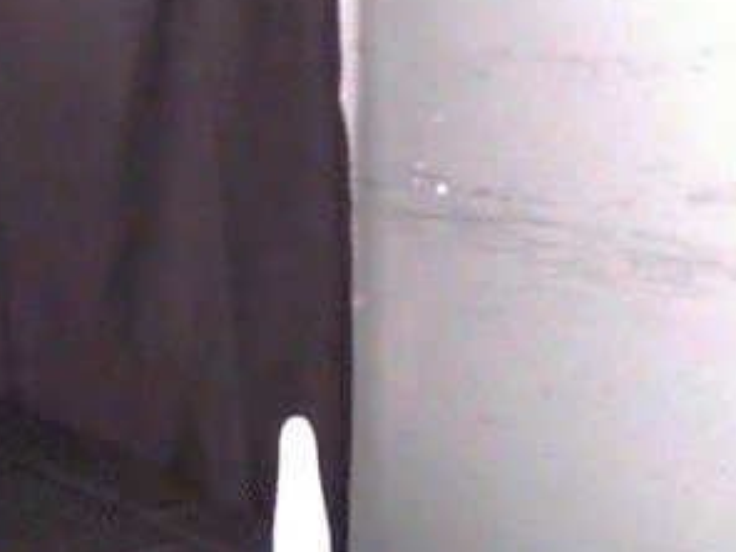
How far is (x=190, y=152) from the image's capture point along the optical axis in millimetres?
845

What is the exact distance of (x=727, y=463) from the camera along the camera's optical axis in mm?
732

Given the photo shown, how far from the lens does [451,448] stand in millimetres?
883

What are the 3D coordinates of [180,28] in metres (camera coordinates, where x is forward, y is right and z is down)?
(0.819, -0.160, -0.211)

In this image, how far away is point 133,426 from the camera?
2.885ft

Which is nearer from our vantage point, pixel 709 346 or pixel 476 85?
pixel 709 346

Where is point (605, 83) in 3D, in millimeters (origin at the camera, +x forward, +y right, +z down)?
(749, 173, -143)

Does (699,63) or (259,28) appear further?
(259,28)

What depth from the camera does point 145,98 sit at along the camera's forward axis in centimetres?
82.0

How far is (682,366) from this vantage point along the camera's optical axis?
743 millimetres

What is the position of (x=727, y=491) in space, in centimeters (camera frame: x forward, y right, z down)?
(73.5, 25.2, 15.3)

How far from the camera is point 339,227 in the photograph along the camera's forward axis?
877 millimetres

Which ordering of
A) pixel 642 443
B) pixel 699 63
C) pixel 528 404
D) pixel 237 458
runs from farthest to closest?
pixel 237 458, pixel 528 404, pixel 642 443, pixel 699 63

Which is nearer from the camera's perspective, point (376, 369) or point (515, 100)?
point (515, 100)

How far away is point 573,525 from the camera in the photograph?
0.816 m

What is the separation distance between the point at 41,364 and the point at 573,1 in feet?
1.737

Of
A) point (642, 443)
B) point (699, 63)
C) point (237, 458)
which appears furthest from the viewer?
point (237, 458)

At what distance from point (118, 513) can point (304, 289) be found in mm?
321

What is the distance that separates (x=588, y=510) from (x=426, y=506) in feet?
0.527

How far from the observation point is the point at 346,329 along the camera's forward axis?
2.940ft

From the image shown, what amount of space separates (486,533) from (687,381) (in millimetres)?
233

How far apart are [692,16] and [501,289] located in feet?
0.836

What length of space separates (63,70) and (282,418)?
368 mm
